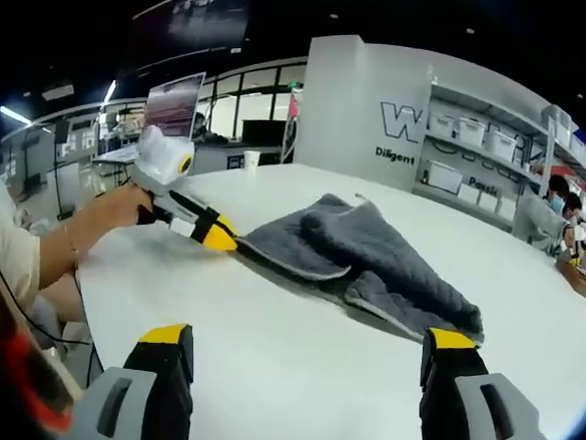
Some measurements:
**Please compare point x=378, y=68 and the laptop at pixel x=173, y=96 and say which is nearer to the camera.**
The laptop at pixel x=173, y=96

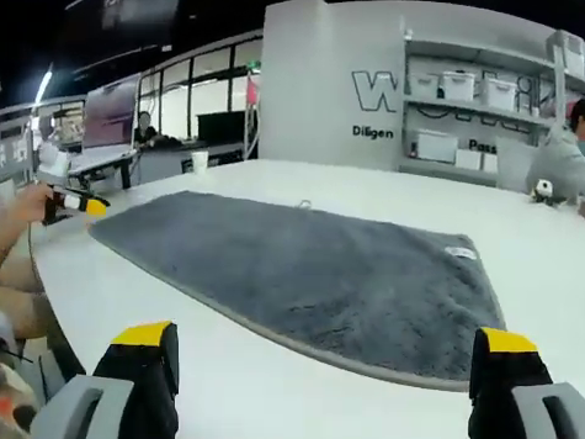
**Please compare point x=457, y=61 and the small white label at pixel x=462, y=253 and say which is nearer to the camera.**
The small white label at pixel x=462, y=253

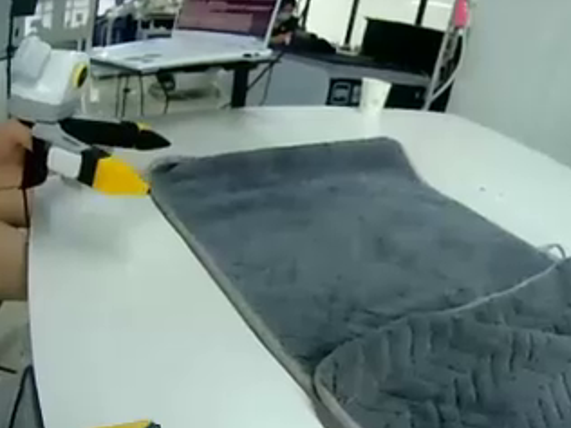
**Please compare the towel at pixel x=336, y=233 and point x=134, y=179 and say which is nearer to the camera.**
Point x=134, y=179

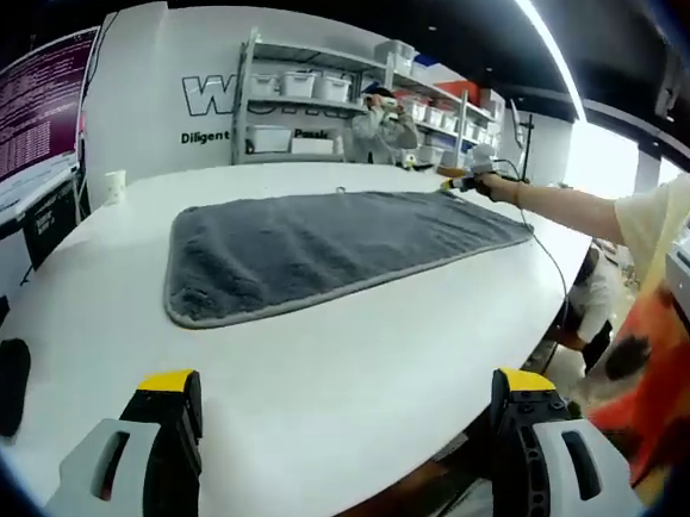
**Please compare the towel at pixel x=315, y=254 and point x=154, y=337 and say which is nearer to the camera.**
Point x=154, y=337

